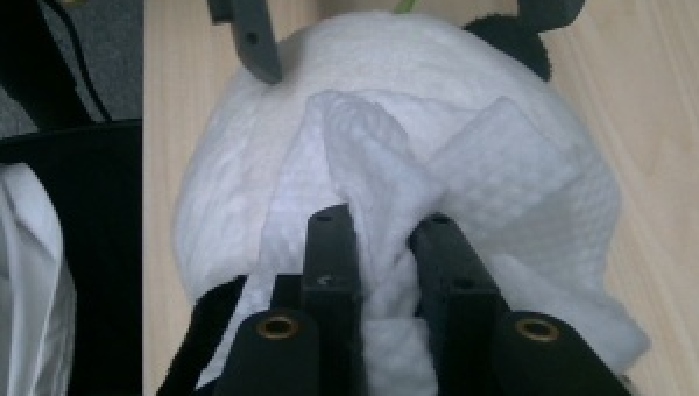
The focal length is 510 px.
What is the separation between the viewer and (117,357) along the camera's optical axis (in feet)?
1.035

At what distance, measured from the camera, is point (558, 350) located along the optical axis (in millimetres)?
66

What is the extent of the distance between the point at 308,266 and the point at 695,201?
22.0 centimetres

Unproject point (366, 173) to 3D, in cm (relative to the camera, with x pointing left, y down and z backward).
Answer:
(-0.4, -0.5, -10.7)

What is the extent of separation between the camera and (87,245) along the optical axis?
32.9 cm

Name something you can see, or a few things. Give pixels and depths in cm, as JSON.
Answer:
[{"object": "white wet wipe", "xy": [518, 180], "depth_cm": 11.3}]

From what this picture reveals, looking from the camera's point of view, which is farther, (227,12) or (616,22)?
(616,22)

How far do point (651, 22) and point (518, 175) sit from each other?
0.208 metres

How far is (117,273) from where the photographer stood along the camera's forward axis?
32.8cm

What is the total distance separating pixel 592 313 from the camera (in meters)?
0.109

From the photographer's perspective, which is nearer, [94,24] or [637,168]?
[637,168]

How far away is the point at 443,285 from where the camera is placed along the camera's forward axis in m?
0.078

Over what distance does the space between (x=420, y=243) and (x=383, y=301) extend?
0.013 metres

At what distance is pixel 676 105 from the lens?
248mm

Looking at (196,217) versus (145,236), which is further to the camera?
(145,236)

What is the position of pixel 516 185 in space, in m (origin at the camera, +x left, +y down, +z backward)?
(-0.036, -0.003, -0.113)

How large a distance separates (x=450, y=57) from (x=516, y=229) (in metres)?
0.058

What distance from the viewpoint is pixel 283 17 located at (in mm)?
272
